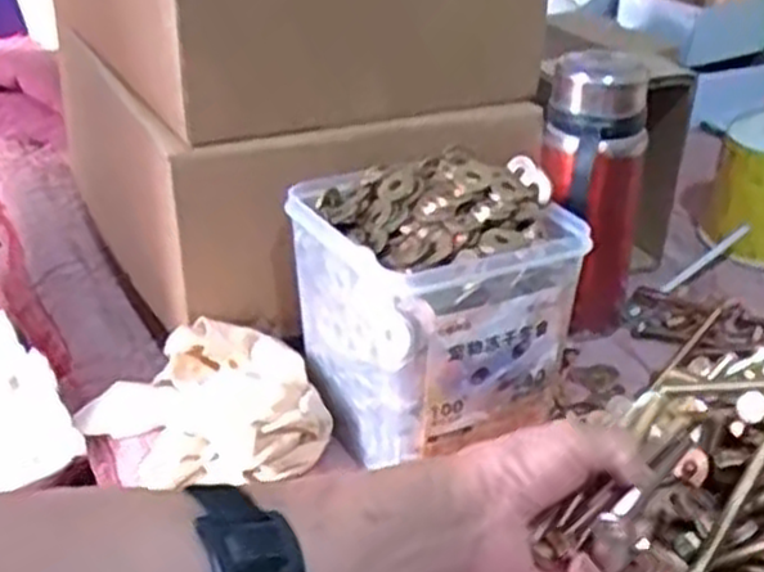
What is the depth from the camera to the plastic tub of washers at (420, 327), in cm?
62.3
